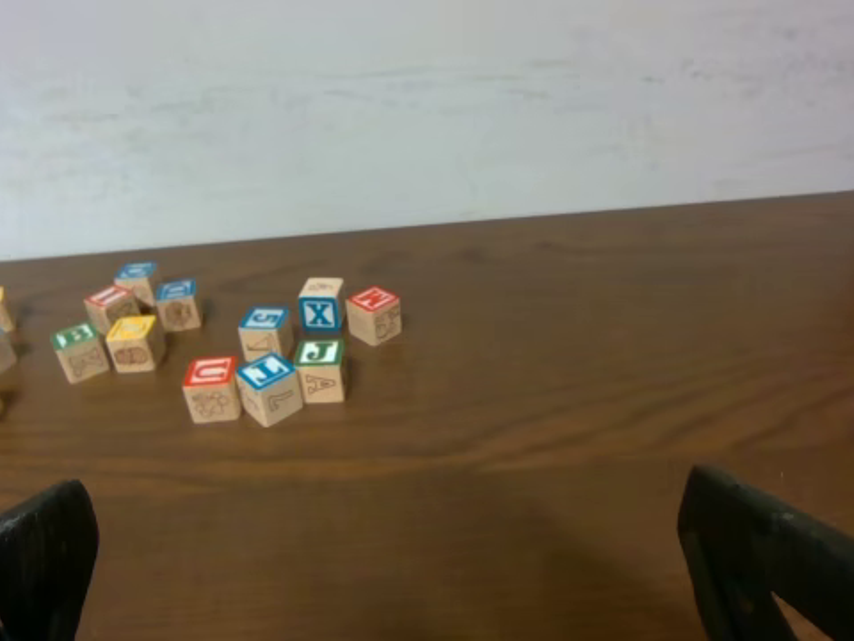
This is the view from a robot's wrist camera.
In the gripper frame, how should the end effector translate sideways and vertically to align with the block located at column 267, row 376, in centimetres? 6.8 cm left, then 11.1 cm down
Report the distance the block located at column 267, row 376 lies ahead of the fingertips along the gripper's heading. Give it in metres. 0.239 m
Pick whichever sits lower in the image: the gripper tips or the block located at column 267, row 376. the gripper tips
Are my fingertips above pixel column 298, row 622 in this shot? yes
